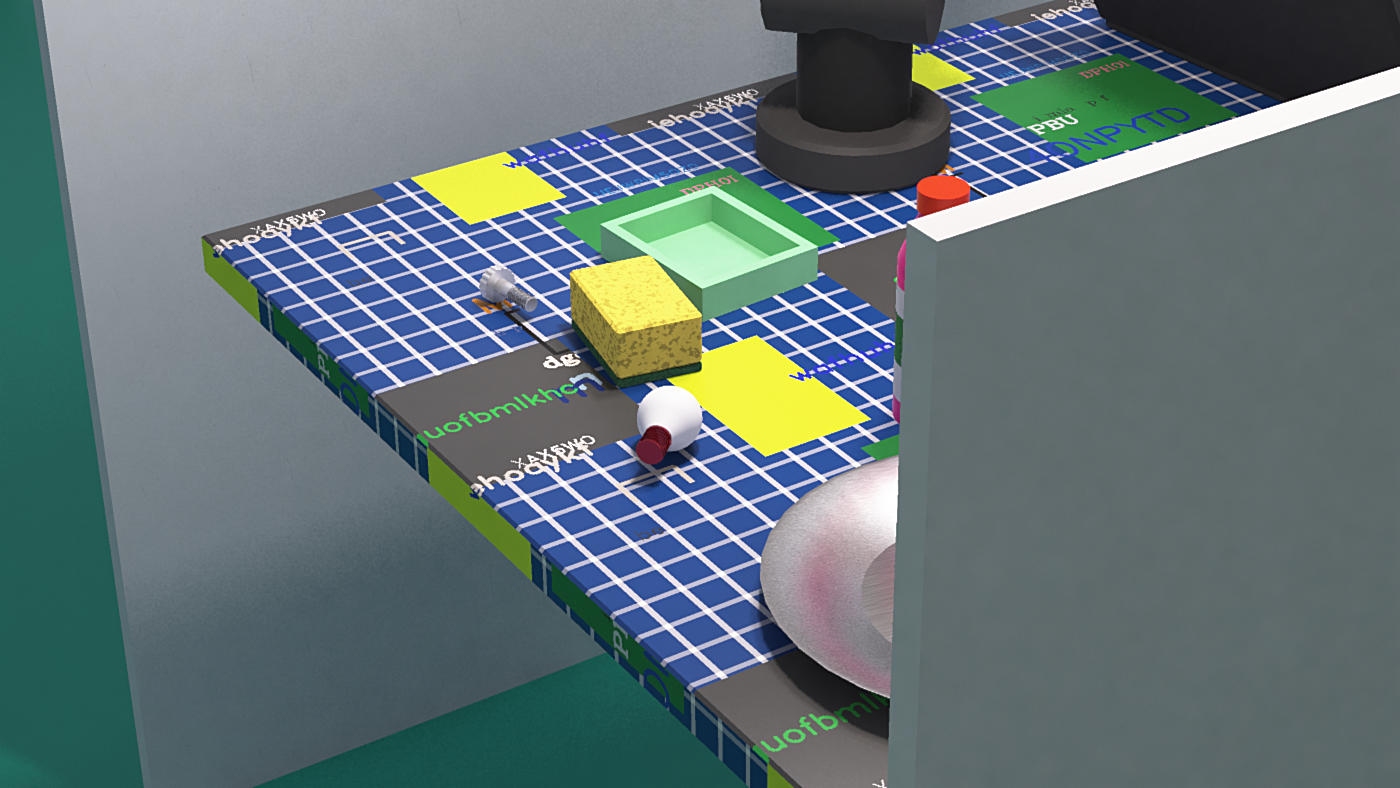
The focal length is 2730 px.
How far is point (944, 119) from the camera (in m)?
1.91
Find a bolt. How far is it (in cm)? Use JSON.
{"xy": [504, 288], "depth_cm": 173.6}
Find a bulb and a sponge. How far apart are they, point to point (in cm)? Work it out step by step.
Bulb: pixel (667, 422), depth ≈ 156.8 cm
Sponge: pixel (636, 321), depth ≈ 164.5 cm
Gap in the image plane ≈ 6.3 cm
Depth gap = 164.5 - 156.8 = 7.7 cm
Distance = sqrt(gap in the image plane^2 + depth gap^2) = sqrt(6.3^2 + 7.7^2) = 9.9 cm
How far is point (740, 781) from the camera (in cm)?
238.1
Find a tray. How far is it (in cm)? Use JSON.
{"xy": [714, 250], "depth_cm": 180.5}
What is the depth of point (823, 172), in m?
1.87
